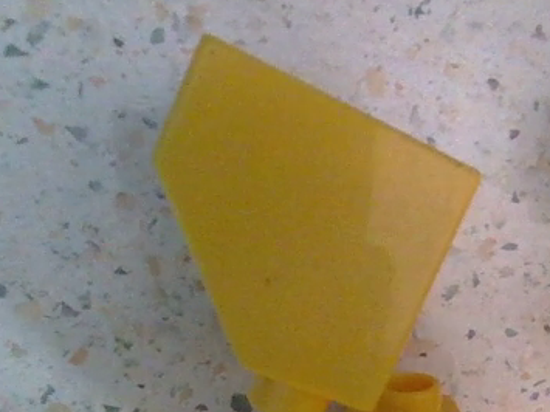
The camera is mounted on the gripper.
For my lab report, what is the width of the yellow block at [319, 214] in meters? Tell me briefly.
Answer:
My estimate is 0.028 metres.
